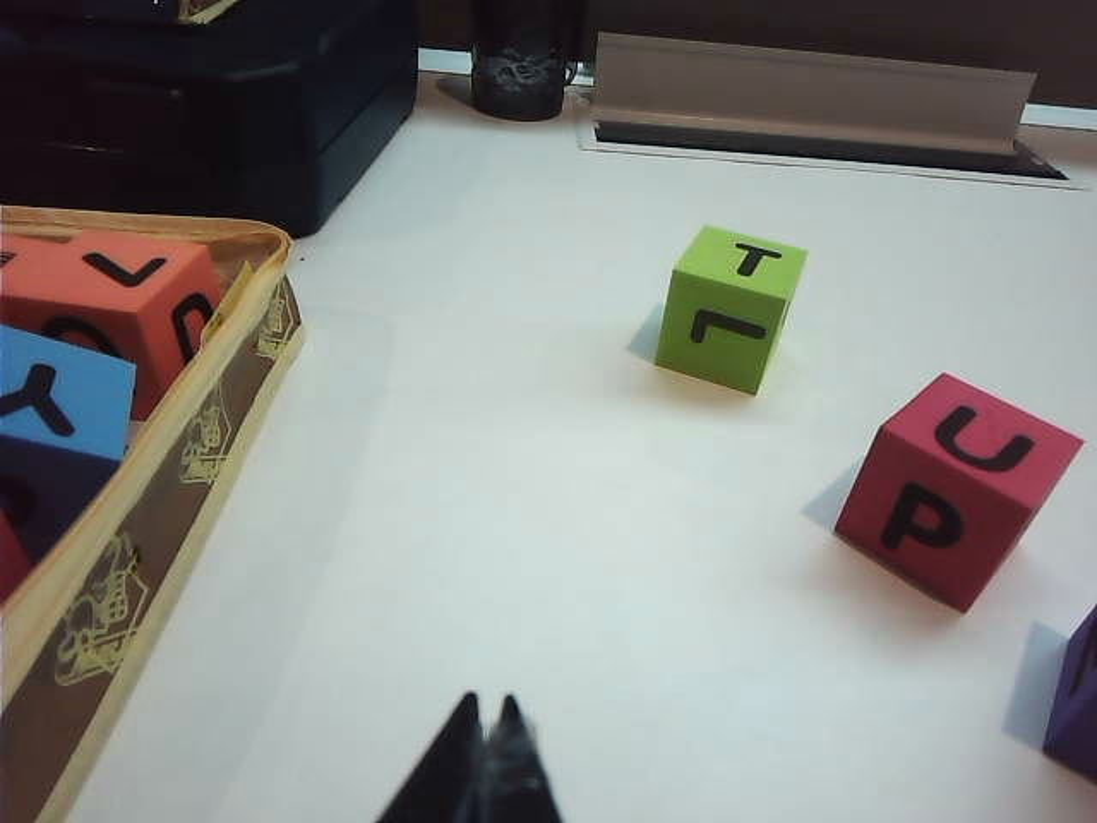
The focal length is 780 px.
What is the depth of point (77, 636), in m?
0.198
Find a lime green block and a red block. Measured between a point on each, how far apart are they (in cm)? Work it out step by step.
Lime green block: pixel (732, 309), depth ≈ 33.2 cm
Red block: pixel (959, 489), depth ≈ 24.7 cm
Difference in the image plane ≈ 8.6 cm
Depth difference = 33.2 − 24.7 = 8.5 cm
Straight-line distance = √(difference in the image plane² + depth difference²) = √(8.6² + 8.5²) = 12.1 cm
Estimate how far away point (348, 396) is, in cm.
32.8
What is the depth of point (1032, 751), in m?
0.226
